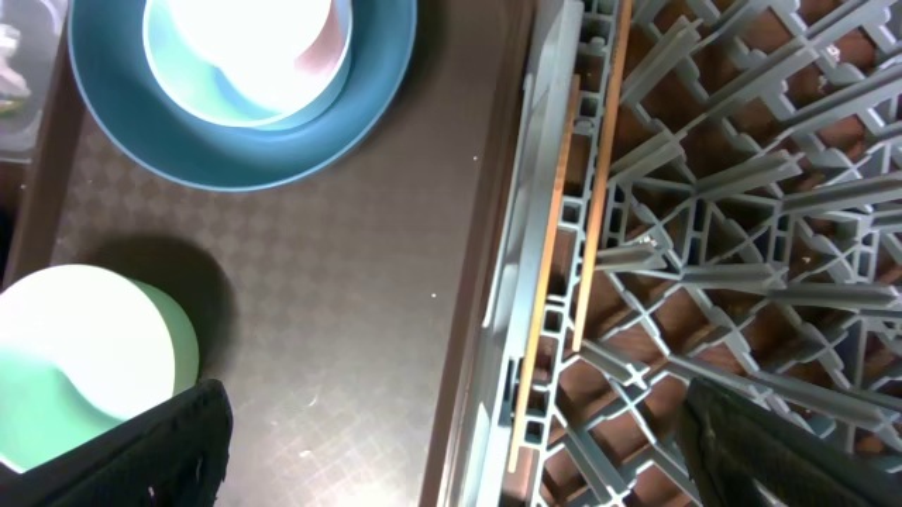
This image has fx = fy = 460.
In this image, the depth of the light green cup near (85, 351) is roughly 293 millimeters.
